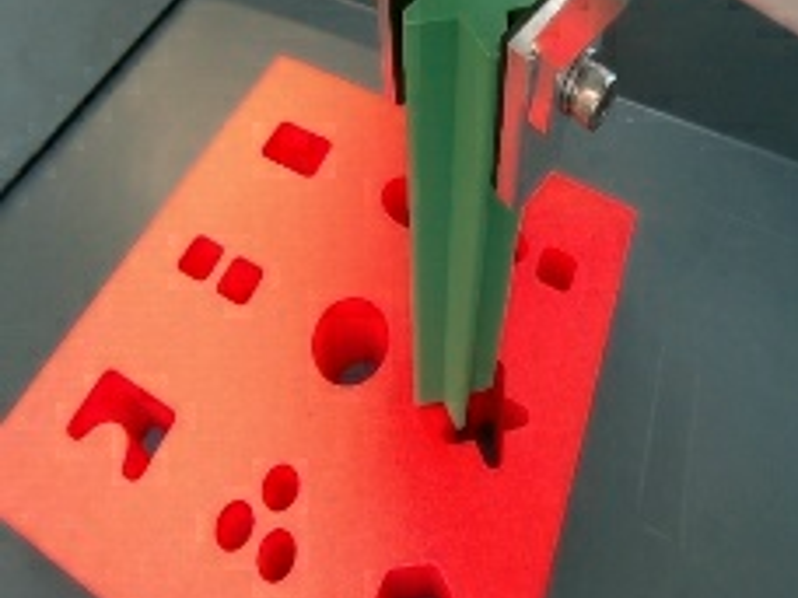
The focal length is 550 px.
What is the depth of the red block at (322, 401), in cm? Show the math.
Real span ≈ 22.8 cm
Opposite edges: (95, 302), (563, 507)
Span in pixels = sqrt((563 - 95)^2 + (507 - 302)^2) = 511 px
Distance from the camera = focal length * real span / span in pixels = 550 * 22.8 / 511 = 24.5 cm
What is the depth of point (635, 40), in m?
0.38
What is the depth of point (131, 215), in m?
0.35
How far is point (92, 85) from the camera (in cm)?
39.9
